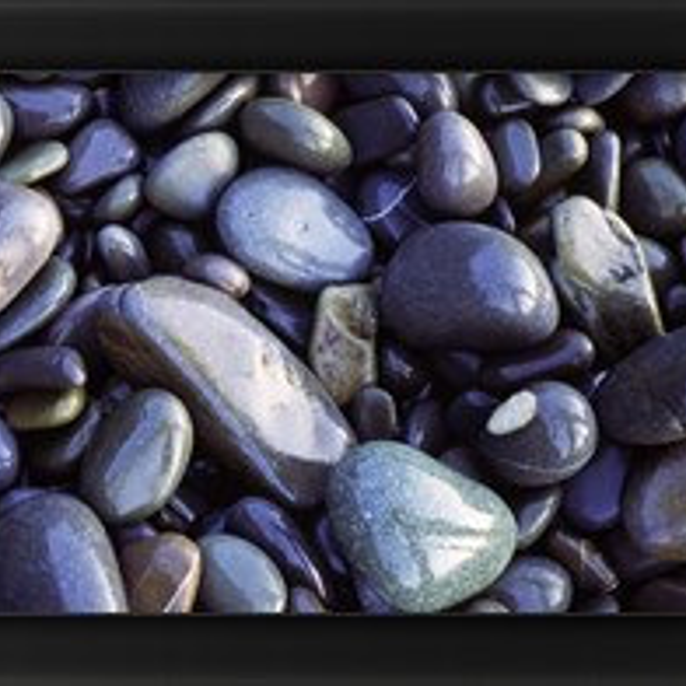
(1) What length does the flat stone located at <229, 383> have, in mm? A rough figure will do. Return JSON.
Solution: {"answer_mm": 95}
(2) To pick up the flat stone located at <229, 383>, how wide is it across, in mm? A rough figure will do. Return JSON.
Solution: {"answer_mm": 40}
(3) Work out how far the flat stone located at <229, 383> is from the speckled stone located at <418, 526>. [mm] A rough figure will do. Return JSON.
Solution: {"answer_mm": 81}
